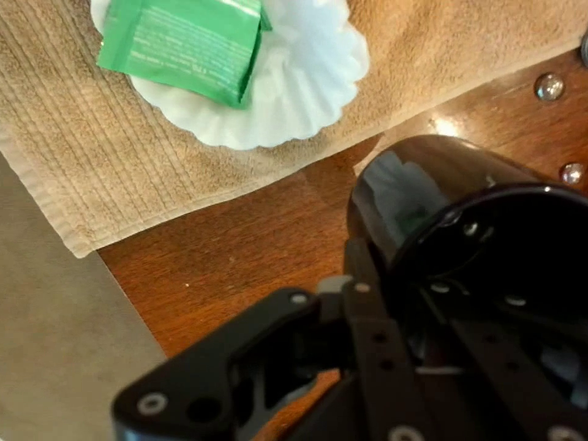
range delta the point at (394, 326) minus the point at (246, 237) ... -26 centimetres
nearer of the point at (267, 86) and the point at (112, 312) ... the point at (267, 86)
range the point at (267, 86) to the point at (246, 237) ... 12 centimetres
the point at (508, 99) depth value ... 34 centimetres
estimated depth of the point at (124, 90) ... 30 centimetres
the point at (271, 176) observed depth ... 34 centimetres
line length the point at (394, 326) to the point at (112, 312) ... 131 centimetres
